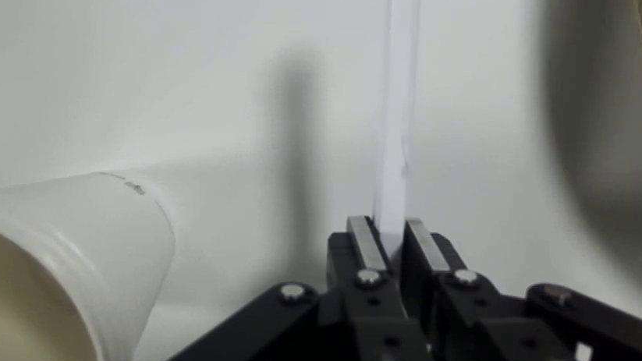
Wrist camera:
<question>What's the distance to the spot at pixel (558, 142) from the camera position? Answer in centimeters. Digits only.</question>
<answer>22.1</answer>
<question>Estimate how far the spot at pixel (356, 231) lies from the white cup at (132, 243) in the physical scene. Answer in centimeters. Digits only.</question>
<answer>7.2</answer>
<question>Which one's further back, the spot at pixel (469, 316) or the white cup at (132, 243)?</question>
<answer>white cup at (132, 243)</answer>
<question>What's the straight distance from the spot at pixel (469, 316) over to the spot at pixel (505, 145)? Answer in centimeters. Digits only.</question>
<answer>11.9</answer>
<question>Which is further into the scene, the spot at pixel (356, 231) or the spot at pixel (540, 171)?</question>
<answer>spot at pixel (540, 171)</answer>
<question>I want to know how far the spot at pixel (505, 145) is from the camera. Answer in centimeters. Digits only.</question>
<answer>22.1</answer>
